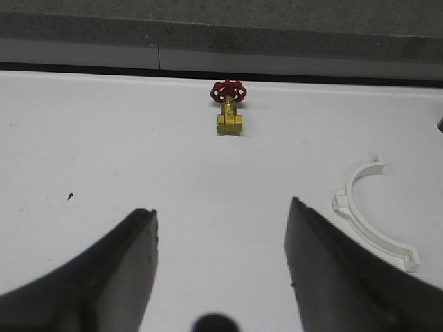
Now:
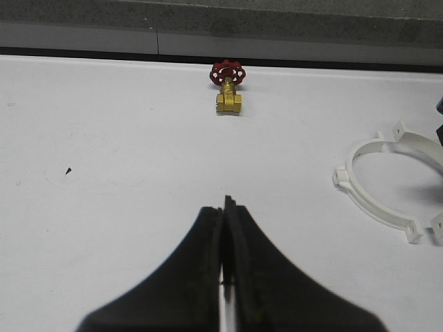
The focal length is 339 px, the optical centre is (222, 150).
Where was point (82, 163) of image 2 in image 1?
[84, 188]
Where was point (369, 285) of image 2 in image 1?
hidden
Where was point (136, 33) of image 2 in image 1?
[137, 50]
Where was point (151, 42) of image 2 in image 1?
[152, 58]
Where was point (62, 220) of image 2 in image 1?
[64, 249]
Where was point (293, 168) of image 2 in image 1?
[292, 192]
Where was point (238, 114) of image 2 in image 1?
[239, 134]
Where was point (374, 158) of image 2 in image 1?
[374, 181]
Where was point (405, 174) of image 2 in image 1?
[404, 198]
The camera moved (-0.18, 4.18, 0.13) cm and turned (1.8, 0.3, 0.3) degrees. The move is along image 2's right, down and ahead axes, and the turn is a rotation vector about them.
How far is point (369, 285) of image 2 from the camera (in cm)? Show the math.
Match in image 1: hidden, so can't triangulate
Depth ≈ 32.3 cm
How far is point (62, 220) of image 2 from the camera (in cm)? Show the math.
Match in image 1: (64, 249)
Lens distortion: small
Without the rotation = (64, 249) rotated by (-1.8, -0.3, -0.3) degrees = (61, 262)
Shift in y = 262 - 220 = 42 px
Pixels from centre = 262 - 150 = 112 px
Depth = (focal length · move down - pixels from centre · move ahead) / shift = (339 · 4.18 - 112 · 0.13) / 42 = (1417.02 - 14.56) / 42 = 1402.46 / 42 = 33.4 cm
